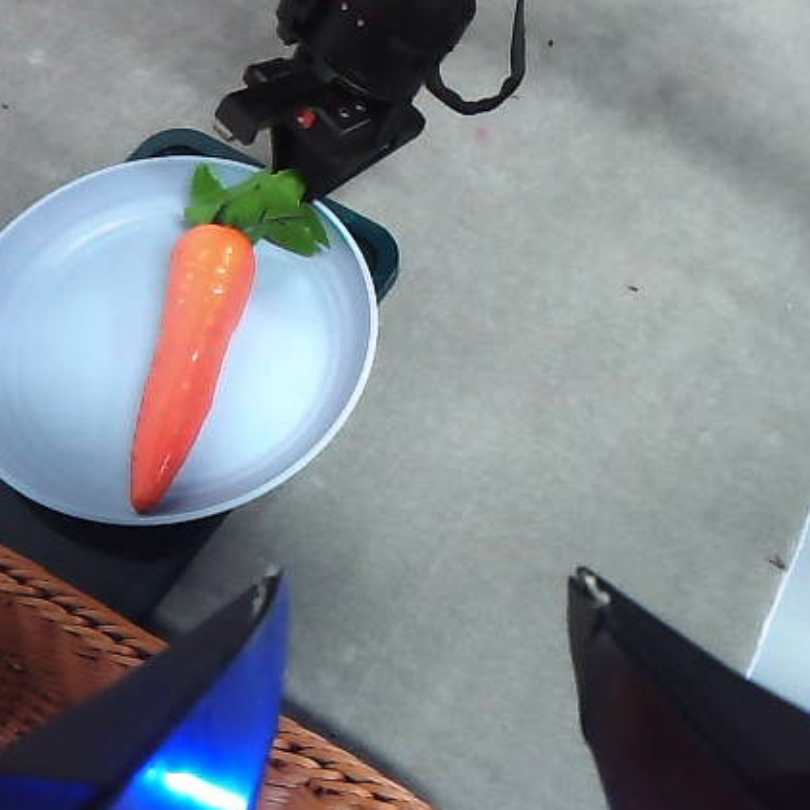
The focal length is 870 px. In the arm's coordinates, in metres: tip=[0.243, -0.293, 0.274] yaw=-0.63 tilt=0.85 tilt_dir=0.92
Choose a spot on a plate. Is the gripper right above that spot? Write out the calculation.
Plate: pixel (56, 315)
Where the gripper would land: (419, 787)
Error right in the image ≈ -0.185 m
Error up in the image ≈ 0.220 m
Image right, in the arm's axes = (cos(yaw), sin(yaw)) = (cos(-0.63), sin(-0.63)) = (0.808, -0.589)
Image up, in the arm's axes = (-sin(yaw), cos(yaw)) = (0.589, 0.808)
Move = error right · image right + error up · image up = -0.185 · (0.808, -0.589) + 0.220 · (0.589, 0.808) = (-0.020, 0.287) m
New position = tip + move = (0.243, -0.293) + (-0.020, 0.287) = (0.223, -0.006) m
Length of the move = √((-0.020)² + 0.287²) = 0.288 m
Lined up (within 0.02 m)? 0.288 ≥ 0.02, so no
